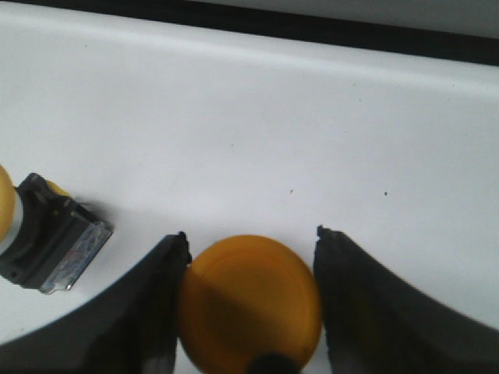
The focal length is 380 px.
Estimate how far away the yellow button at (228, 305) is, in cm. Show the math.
True span ≈ 3.7 cm
Endpoints: (178, 309), (319, 299)
Span in pixels = √((319 − 178)² + (309 − 299)²) = 141 px
Depth = focal length × true span ÷ span in pixels = 380 × 3.7 ÷ 141 = 10.0 cm
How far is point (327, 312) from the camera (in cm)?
10.7
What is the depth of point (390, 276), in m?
0.093
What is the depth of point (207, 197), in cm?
18.8
